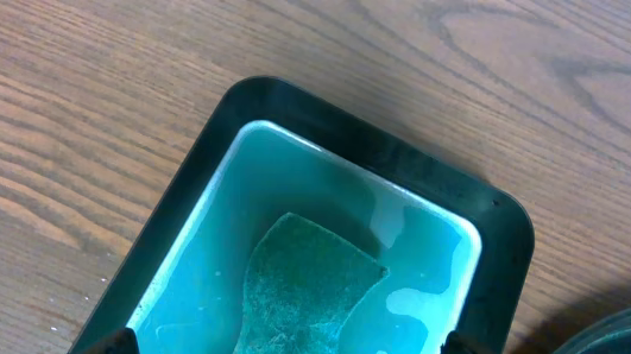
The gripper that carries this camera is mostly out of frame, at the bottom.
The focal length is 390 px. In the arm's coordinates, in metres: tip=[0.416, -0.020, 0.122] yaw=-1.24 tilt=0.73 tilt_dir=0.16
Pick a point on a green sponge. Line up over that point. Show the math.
Green sponge: pixel (313, 275)
Where the gripper would land: (259, 333)
Gap right in the picture ≈ 0.027 m
Gap up in the picture ≈ 0.029 m
Picture right, in the arm's axes = (cos(yaw), sin(yaw)) = (cos(-1.24), sin(-1.24)) = (0.325, -0.946)
Picture up, in the arm's axes = (-sin(yaw), cos(yaw)) = (0.946, 0.325)
Move = gap right · picture right + gap up · picture up = 0.027 · (0.325, -0.946) + 0.029 · (0.946, 0.325) = (0.036, -0.016) m
New position = tip + move = (0.416, -0.020) + (0.036, -0.016) = (0.452, -0.036) m
Length of the move = √(0.036² + (-0.016)²) = 0.039 m
Lined up before the move (within 0.02 m)? 0.039 ≥ 0.02, so no
